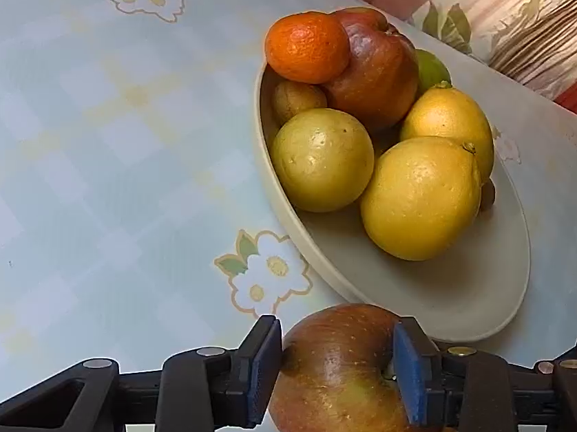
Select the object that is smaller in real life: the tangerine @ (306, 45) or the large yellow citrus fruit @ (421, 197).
the tangerine

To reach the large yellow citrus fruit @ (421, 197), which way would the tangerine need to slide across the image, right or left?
right

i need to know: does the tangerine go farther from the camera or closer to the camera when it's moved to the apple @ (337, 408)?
closer

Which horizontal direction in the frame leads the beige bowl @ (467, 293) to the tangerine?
left

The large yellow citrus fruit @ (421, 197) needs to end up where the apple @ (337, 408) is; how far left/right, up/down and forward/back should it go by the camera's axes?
1.3 inches to the left, 2.2 inches down and 3.3 inches back

